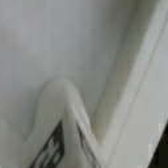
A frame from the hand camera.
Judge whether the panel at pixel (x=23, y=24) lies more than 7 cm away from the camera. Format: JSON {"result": true}
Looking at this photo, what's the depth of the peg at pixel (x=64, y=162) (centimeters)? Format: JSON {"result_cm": 6.5}
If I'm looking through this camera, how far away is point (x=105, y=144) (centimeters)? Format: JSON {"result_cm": 11.9}
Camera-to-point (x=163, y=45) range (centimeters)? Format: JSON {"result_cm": 11.6}
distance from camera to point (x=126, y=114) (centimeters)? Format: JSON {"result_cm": 11.8}
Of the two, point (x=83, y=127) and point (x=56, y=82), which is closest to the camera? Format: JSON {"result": "point (x=83, y=127)"}
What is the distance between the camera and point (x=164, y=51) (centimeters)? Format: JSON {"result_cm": 11.7}
